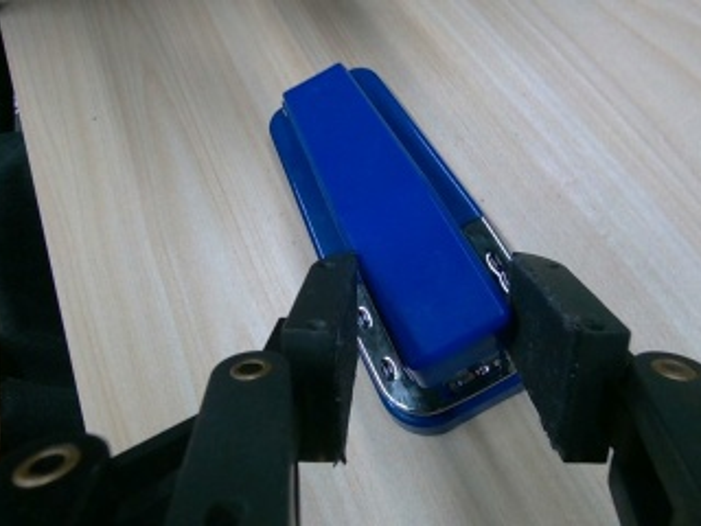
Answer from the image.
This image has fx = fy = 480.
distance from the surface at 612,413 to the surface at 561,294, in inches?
0.8 inches
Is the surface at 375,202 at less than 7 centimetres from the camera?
No
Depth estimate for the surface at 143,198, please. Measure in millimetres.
209 millimetres
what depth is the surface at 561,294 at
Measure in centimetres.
7.7 centimetres
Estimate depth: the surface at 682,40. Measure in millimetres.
166 millimetres
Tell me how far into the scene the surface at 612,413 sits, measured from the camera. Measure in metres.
0.070 metres
